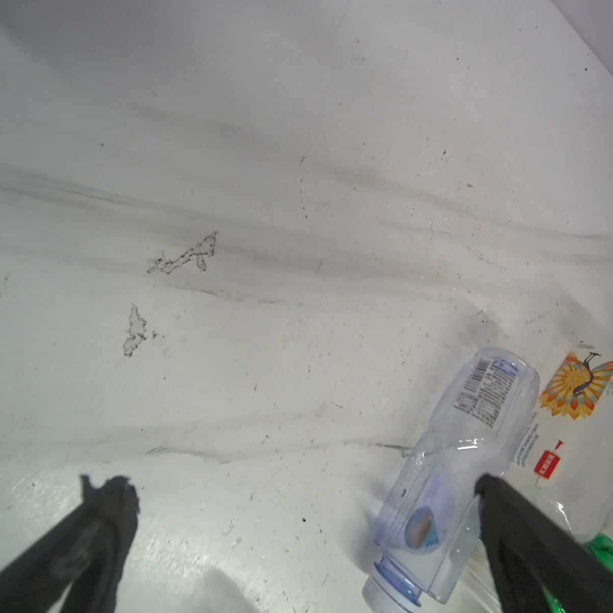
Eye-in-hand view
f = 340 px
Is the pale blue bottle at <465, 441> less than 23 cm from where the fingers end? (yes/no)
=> yes
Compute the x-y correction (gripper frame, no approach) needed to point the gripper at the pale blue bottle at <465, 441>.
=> right 10.2 cm, down 9.2 cm
